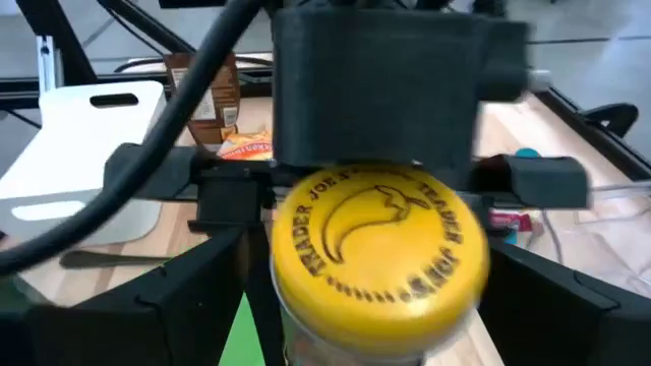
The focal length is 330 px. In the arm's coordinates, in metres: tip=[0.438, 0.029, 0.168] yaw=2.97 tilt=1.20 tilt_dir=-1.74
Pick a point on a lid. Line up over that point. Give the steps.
Lid: pixel (381, 249)
Spot straight below the gripper: below the image
Offset right in the image ≈ 0.002 m
Offset up in the image ≈ -0.024 m, ignoring height (the point only appears above the landing spot because of the viewpoint)
Image right, in the arm's axes = (cos(yaw), sin(yaw)) = (cos(2.97), sin(2.97)) = (-0.985, 0.171)
Image up, in the arm's axes = (-sin(yaw), cos(yaw)) = (-0.171, -0.985)
Move = offset right * image right + offset up * image up = 0.002 * (-0.985, 0.171) + (-0.024) * (-0.171, -0.985) = (0.002, 0.024) m
New position = tip + move = (0.438, 0.029) + (0.002, 0.024) = (0.440, 0.053) m
Distance to move = sqrt(0.002^2 + 0.024^2) = 0.024 m
Lined up to begin with (within 0.02 m)? 0.024 >= 0.02, so no
